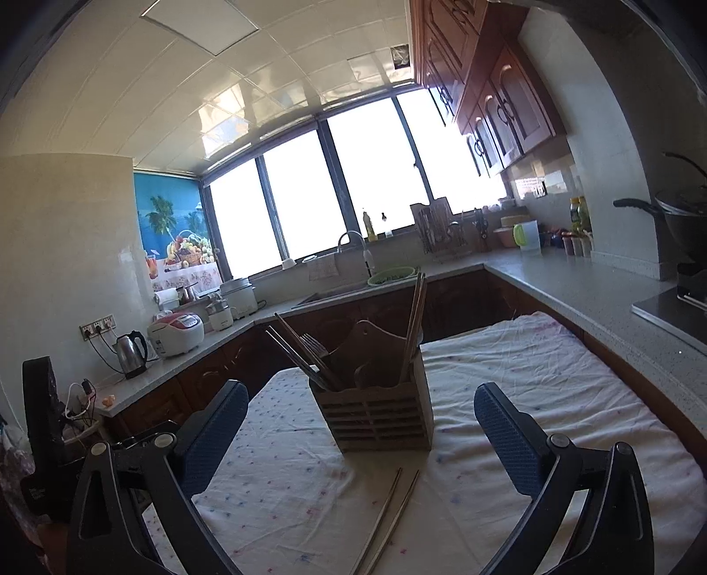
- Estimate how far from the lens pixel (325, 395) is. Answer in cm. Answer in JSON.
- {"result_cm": 35.2}
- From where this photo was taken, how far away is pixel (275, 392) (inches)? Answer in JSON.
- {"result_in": 25.6}
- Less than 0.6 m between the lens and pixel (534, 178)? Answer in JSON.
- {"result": false}
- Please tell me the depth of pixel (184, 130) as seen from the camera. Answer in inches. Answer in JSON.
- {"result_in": 53.8}
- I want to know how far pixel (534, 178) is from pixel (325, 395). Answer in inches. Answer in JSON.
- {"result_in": 69.5}
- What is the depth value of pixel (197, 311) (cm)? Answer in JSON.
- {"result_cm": 178.3}
